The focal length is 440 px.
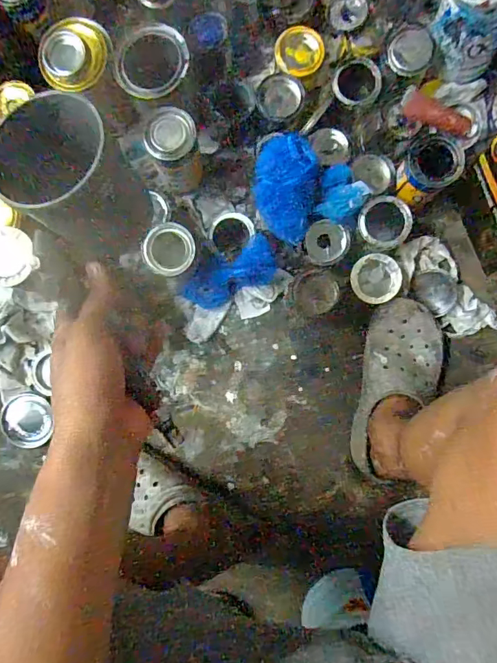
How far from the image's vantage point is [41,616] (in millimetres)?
247

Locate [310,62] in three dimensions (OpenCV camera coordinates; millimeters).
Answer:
(94, -406, 664)

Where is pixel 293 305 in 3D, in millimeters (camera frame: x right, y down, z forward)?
(73, -43, 718)

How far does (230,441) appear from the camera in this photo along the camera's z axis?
2.356 ft

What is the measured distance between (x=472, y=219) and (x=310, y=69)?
13.36 inches

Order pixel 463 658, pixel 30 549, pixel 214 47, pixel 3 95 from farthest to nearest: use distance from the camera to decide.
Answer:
pixel 214 47, pixel 3 95, pixel 463 658, pixel 30 549

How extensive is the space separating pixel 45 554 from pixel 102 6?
0.744 m

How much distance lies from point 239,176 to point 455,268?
37.7 cm

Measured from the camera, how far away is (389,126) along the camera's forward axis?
2.142 feet

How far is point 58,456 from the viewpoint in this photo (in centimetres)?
26.7

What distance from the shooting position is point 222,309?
0.730 meters

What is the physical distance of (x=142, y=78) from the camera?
0.612 metres

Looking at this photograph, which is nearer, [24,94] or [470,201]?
[24,94]

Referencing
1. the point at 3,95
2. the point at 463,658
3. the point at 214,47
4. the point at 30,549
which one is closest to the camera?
the point at 30,549

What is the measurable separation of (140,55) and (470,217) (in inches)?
21.40

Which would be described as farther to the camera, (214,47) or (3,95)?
(214,47)

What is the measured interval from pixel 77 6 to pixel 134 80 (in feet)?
0.583

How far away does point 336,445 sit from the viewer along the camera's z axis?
2.347 ft

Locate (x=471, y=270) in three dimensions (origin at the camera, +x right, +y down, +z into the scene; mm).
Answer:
(357, -98, 705)

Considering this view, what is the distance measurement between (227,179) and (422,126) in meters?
0.302

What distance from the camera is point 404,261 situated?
2.241 feet

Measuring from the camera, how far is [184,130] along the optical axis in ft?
1.960

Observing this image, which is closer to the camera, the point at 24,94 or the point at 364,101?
the point at 24,94
